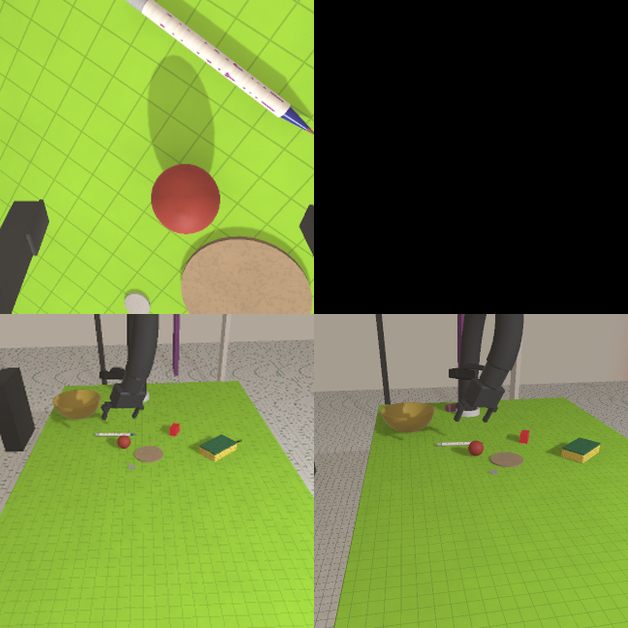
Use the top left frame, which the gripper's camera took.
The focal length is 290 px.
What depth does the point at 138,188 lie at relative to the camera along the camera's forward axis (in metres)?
0.22

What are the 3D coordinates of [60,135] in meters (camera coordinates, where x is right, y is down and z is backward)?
(-0.073, -0.017, -0.220)

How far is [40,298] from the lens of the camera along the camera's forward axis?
27.1 cm

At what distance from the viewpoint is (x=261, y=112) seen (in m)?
0.18

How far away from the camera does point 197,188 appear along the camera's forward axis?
0.17 metres

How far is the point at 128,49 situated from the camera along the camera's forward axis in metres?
0.19

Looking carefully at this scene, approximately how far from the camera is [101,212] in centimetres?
23.2

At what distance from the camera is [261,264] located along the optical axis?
0.691 ft

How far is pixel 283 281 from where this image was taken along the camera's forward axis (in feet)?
0.69

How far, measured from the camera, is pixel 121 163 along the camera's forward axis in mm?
216

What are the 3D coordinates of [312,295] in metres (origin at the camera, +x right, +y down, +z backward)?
(0.107, 0.095, -0.214)
